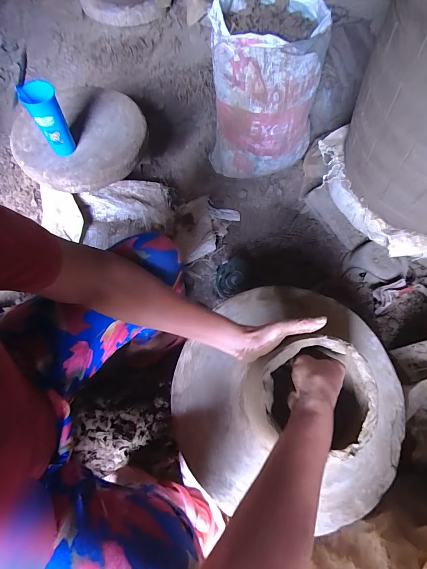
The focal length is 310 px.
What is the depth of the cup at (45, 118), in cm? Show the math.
Edges: (25, 82), (73, 152)
True size ~ 20.3 cm
Size in pixels = sqrt((73 - 25)**2 + (152 - 82)**2) = 85 px
Distance from the camera = focal length * true size / size in pixels = 310 * 20.3 / 85 = 74.0 cm
